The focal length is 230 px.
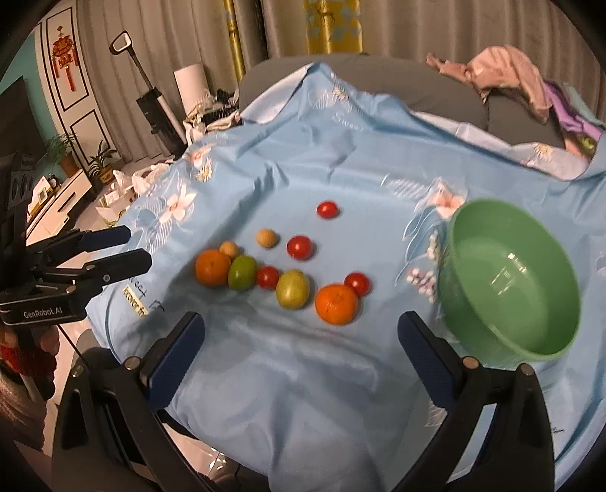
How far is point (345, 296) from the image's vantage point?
21.3 centimetres

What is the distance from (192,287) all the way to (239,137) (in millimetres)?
441

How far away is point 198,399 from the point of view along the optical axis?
0.178m

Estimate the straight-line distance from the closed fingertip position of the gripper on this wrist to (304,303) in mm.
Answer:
119

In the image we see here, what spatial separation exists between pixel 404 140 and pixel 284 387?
1.796 ft

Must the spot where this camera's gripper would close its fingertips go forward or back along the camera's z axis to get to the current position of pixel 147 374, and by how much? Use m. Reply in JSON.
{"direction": "back", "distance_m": 0.073}

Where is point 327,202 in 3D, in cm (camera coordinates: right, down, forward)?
(3.3, -6.4, 32.3)

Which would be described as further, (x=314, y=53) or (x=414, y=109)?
(x=314, y=53)

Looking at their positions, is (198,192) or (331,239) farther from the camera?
(198,192)

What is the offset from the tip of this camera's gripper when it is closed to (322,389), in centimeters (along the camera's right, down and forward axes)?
(1.5, 8.9, 4.9)

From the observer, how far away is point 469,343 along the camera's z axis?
6.42 inches

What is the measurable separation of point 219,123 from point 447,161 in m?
0.677

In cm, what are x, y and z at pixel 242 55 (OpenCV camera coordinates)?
(-30.3, -95.5, 82.6)

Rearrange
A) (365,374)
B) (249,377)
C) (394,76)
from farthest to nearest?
(394,76), (249,377), (365,374)

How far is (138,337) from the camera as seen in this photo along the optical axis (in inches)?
8.45

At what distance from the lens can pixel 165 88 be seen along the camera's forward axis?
1.063 m

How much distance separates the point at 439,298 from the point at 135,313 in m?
0.369

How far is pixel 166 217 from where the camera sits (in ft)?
1.229

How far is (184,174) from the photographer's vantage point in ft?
1.426

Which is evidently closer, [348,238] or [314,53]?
[348,238]

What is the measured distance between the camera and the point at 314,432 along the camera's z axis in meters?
0.154

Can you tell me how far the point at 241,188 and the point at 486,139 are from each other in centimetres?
56.1

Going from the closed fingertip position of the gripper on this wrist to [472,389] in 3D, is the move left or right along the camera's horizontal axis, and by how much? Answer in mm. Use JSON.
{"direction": "right", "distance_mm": 53}

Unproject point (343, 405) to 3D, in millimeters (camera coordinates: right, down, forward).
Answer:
(34, 135, 164)

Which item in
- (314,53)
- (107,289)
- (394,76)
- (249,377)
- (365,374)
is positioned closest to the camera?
(365,374)

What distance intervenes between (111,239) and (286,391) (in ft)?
0.718

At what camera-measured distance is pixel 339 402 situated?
0.548 ft
